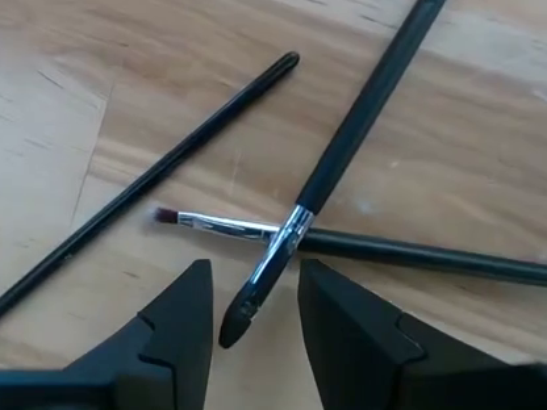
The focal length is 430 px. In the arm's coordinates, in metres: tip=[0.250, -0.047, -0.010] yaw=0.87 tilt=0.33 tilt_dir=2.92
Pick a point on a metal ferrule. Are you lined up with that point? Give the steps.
Metal ferrule: pixel (253, 231)
Going straight down, the gripper lands at: (262, 273)
Offset right in the image ≈ -0.003 m
Offset up in the image ≈ 0.011 m
Image right, in the arm's axes = (cos(yaw), sin(yaw)) = (cos(0.87), sin(0.87)) = (0.645, 0.764)
Image up, in the arm's axes = (-sin(yaw), cos(yaw)) = (-0.764, 0.645)
Move = offset right × image right + offset up × image up = -0.003 × (0.645, 0.764) + 0.011 × (-0.764, 0.645) = (-0.010, 0.005) m
New position = tip + move = (0.250, -0.047) + (-0.010, 0.005) = (0.240, -0.042) m
Length of the move = √((-0.010)² + 0.005²) = 0.011 m
Lined up (within 0.02 m)? 0.011 < 0.02, so yes
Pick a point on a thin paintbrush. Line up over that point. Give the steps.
Thin paintbrush: pixel (389, 70)
Going straight down, the gripper lands at: (262, 273)
Offset right in the image ≈ 0.031 m
Offset up in the image ≈ 0.052 m
Image right, in the arm's axes = (cos(yaw), sin(yaw)) = (cos(0.87), sin(0.87)) = (0.645, 0.764)
Image up, in the arm's axes = (-sin(yaw), cos(yaw)) = (-0.764, 0.645)
Move = offset right × image right + offset up × image up = 0.031 × (0.645, 0.764) + 0.052 × (-0.764, 0.645) = (-0.020, 0.057) m
New position = tip + move = (0.250, -0.047) + (-0.020, 0.057) = (0.230, 0.010) m
Length of the move = √((-0.020)² + 0.057²) = 0.060 m
Lined up before moving (within 0.02 m)? 0.060 ≥ 0.02, so no
